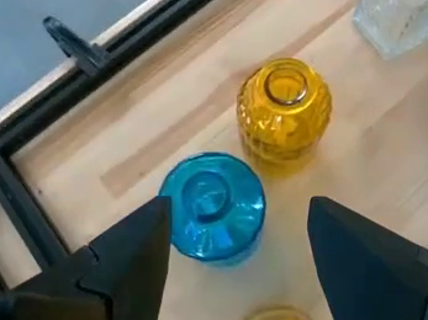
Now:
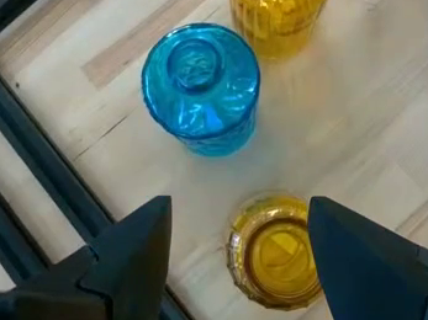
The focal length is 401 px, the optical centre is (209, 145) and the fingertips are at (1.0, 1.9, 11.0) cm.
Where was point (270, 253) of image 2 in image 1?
out of view
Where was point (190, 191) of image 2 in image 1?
[199, 303]
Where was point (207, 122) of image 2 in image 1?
[219, 243]
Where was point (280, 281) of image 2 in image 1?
out of view
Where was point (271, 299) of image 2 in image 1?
out of view
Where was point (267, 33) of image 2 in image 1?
[271, 157]
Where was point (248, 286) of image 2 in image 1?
out of view
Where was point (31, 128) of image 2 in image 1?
[48, 232]
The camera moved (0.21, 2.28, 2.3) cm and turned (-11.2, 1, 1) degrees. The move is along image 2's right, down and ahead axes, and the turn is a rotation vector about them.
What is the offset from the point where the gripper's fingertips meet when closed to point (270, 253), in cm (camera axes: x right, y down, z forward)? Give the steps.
In image 1: out of view, so can't triangulate
Estimated depth ≈ 18.0 cm
Right of the camera = (x − centre x) × depth / focal length = (270 − 209) × 18.0 / 401 = 2.7 cm
Down from the camera = (y − centre y) × depth / focal length = (253 − 145) × 18.0 / 401 = 4.8 cm
Offset = (right, down, depth) − fingertips = (2.7, 4.8, 18.0) − (1.0, 1.9, 11.0) = (1.7, 2.9, 7.0) cm
Between the fingers? no
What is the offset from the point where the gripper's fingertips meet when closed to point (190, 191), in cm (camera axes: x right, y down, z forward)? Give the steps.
In image 1: (199, 303)
Lens distortion: small
With the camera's turn undone = (199, 303) rotated by (11.2, -1, -1) degrees = (195, 218)
Parallax in y = 218 − 191 = 27 px
Pixels from centre = 218 − 145 = 73 px
Depth = (focal length × move down − pixels from centre × move ahead) / parallax = (401 × 2.28 − 73 × 2.3) / 27 = (914.28 − 167.9) / 27 = 746.38 / 27 = 27.6 cm
Right of the camera = (x − centre x) × depth / focal length = (190 − 209) × 27.6 / 401 = -1.3 cm
Down from the camera = (y − centre y) × depth / focal length = (191 − 145) × 27.6 / 401 = 3.2 cm
Offset = (right, down, depth) − fingertips = (-1.3, 3.2, 27.6) − (1.0, 1.9, 11.0) = (-2.3, 1.3, 16.6) cm
Between the fingers? no
